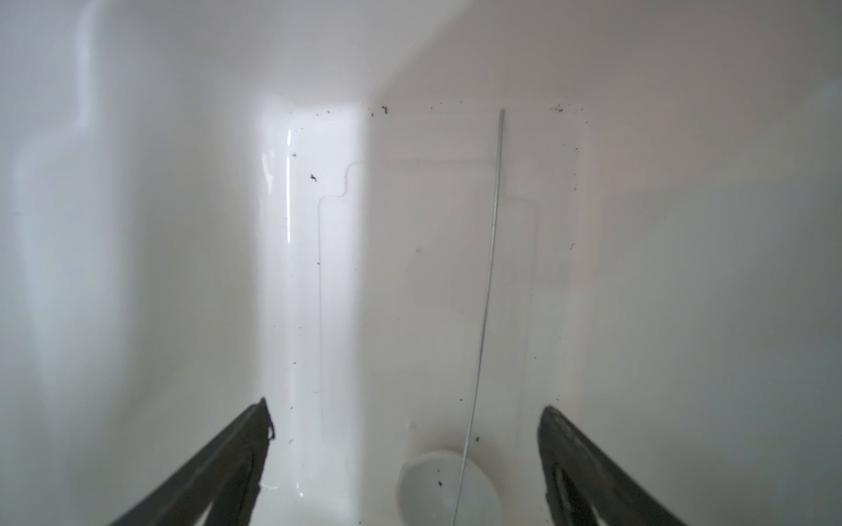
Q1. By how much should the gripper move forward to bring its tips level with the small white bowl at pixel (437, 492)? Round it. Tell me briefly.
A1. Looks like 0.05 m.

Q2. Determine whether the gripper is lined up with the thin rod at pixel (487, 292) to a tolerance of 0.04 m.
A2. no

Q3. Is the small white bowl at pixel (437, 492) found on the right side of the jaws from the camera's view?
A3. yes

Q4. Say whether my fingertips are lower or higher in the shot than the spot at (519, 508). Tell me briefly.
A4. In the shot, the fingertips appear higher than the spot at (519, 508).

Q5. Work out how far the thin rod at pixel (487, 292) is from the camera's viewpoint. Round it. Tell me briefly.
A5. Roughly 0.18 m from the viewpoint.

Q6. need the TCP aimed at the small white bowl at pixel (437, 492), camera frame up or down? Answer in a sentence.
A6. Camera frame says down.

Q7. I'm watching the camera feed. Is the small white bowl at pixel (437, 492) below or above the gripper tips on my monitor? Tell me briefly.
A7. The small white bowl at pixel (437, 492) appears below the gripper tips in the photo.

